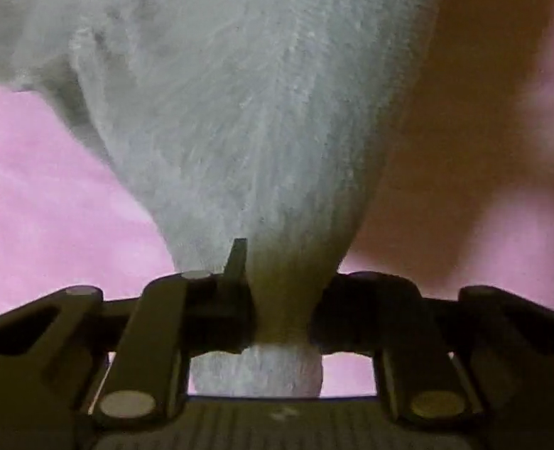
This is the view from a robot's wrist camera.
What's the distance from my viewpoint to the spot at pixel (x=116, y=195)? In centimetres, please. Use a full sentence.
The distance between the lens and the spot at pixel (x=116, y=195) is 33 cm.
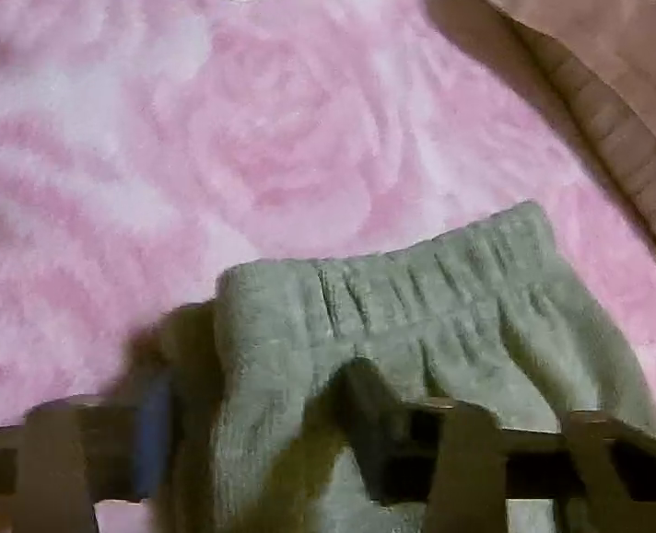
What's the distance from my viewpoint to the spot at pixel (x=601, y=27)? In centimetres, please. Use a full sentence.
The distance between the lens and the spot at pixel (x=601, y=27) is 30 cm.
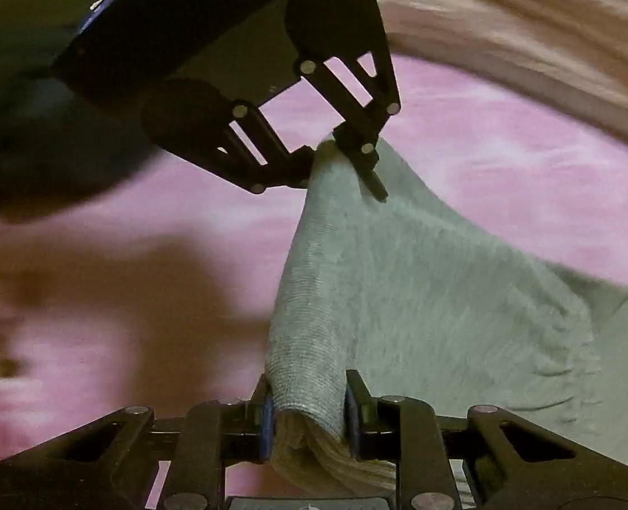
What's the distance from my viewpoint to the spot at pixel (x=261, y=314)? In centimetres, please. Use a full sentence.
The distance between the lens and the spot at pixel (x=261, y=314) is 31 cm.
